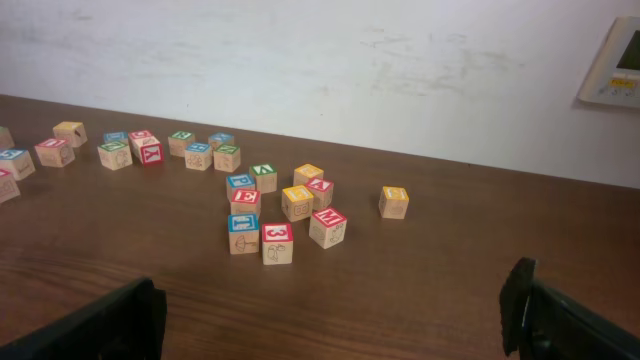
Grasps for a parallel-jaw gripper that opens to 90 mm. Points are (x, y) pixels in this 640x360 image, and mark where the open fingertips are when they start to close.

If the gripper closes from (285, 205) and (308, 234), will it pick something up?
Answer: No

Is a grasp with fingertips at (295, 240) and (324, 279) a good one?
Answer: No

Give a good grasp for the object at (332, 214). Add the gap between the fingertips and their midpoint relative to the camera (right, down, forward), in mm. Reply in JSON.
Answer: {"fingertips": [[294, 223], [362, 241]], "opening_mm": 82, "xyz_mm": [12, 62, 378]}

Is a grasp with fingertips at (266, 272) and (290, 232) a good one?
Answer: Yes

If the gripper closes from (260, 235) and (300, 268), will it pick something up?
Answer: No

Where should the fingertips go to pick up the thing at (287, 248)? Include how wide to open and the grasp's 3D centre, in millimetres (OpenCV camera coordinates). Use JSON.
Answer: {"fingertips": [[253, 267], [297, 236]], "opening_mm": 67, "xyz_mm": [-42, 76, 344]}

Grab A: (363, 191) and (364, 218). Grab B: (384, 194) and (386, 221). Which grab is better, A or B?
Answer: B

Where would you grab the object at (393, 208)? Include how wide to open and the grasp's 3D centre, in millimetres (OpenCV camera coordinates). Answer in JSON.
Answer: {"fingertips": [[372, 207], [409, 209]], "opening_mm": 51, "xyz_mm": [99, 40, 435]}

